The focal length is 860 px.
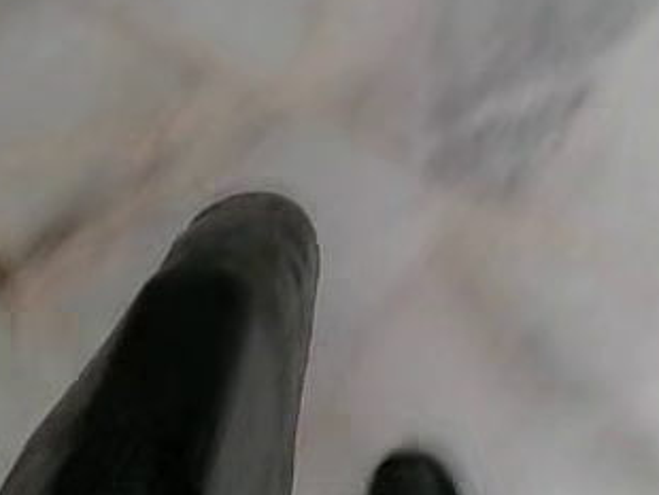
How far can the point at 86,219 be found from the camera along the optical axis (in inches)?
27.18

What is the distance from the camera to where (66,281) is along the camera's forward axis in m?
0.683

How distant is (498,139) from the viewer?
0.618 m

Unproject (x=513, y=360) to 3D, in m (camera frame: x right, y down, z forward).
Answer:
(0.131, 0.079, 0.601)

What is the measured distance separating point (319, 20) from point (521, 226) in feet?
0.727

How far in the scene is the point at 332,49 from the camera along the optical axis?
64.8cm

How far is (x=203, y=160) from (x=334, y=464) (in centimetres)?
24.7

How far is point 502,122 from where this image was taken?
61.8 centimetres

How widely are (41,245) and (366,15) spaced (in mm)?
314

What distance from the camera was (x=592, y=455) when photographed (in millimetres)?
584

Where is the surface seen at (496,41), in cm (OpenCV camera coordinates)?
(12.6, -15.6, 62.3)

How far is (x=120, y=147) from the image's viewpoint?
27.35 inches

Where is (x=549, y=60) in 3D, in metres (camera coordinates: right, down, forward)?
(0.164, -0.140, 0.614)

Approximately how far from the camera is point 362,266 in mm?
629

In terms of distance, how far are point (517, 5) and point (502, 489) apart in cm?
35.3

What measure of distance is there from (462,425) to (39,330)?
0.330m

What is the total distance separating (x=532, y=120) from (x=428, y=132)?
0.078m

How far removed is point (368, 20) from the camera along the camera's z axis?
64.4 cm
